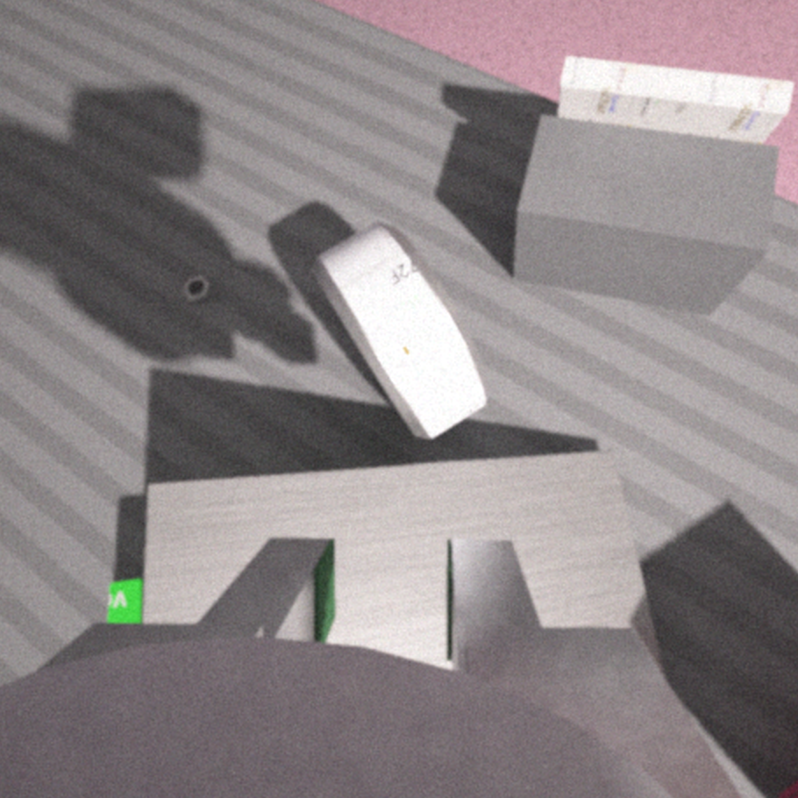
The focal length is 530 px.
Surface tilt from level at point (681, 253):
90 deg
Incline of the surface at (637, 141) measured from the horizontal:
0 deg
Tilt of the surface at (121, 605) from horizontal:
0 deg
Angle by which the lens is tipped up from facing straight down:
19 deg
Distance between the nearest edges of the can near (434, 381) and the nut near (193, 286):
8.1 cm
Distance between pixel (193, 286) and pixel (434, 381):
16.9 cm
